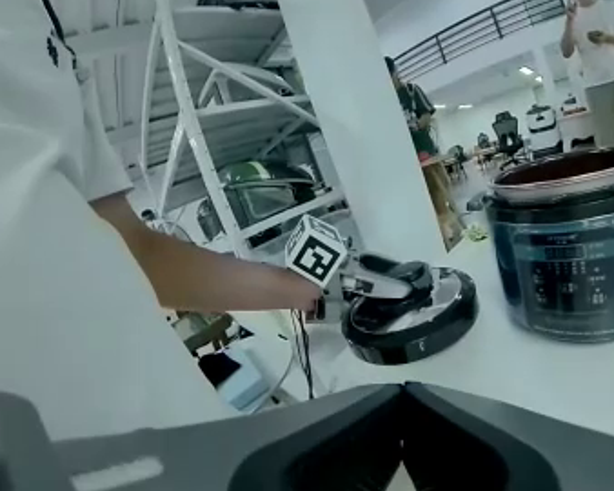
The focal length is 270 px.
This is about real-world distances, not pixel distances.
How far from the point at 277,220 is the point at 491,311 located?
2.529ft

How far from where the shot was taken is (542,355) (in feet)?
0.805

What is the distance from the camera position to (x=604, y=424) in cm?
12.8

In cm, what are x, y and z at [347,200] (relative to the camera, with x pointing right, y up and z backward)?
(15.5, 17.7, -108.0)

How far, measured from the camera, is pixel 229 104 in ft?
3.114

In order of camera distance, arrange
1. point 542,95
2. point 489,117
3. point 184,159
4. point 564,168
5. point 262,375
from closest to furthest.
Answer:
1. point 564,168
2. point 262,375
3. point 184,159
4. point 542,95
5. point 489,117

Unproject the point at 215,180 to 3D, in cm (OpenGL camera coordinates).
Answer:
(-29.0, 19.6, -88.6)

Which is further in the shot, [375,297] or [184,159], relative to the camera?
[184,159]

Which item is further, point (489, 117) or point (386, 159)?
point (489, 117)

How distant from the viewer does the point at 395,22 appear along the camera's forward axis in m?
5.386

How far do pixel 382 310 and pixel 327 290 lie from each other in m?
0.093

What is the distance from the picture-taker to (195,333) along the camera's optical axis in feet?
5.131

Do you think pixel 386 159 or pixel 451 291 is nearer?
pixel 451 291

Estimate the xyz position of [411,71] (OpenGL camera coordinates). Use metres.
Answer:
(2.299, 4.398, -5.863)

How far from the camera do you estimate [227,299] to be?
0.452 metres

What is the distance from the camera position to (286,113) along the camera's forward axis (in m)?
1.219

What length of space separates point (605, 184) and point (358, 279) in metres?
0.334

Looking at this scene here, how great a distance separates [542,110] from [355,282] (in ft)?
18.803

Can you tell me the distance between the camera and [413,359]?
348 millimetres

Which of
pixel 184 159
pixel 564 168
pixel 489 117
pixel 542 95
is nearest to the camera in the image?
pixel 564 168

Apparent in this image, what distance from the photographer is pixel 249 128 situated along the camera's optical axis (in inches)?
49.53

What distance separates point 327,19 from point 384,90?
343mm

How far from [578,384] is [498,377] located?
0.330 ft
